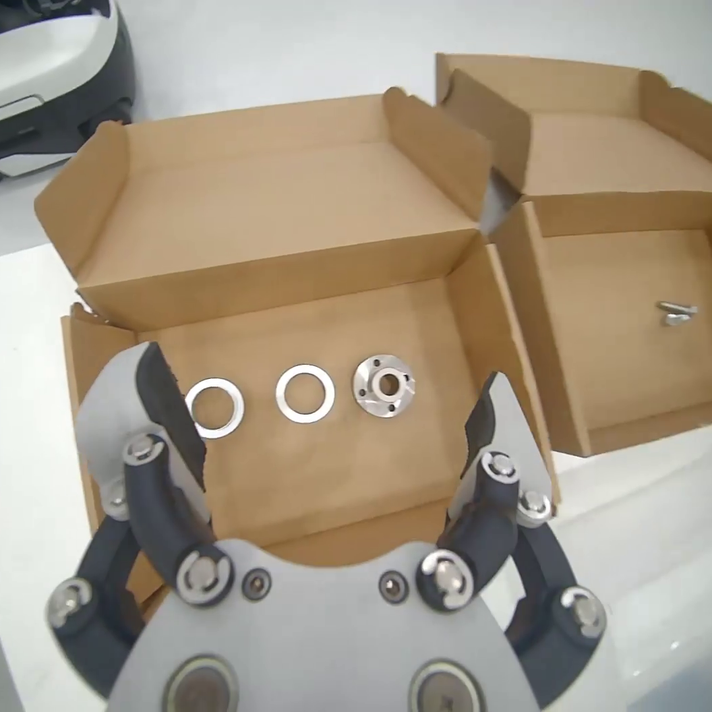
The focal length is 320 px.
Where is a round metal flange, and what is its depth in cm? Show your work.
Position in the image: (385, 384)
Endpoints: (384, 354), (384, 417)
Apparent size = 417 − 354 = 63 px
True size ≈ 5.6 cm
Depth = focal length × true size ÷ apparent size = 320 × 5.6 ÷ 63 = 28.4 cm
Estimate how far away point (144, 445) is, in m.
0.077
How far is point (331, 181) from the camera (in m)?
0.302
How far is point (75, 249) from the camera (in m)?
0.227
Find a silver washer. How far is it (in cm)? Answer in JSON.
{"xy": [310, 369], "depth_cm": 27.6}
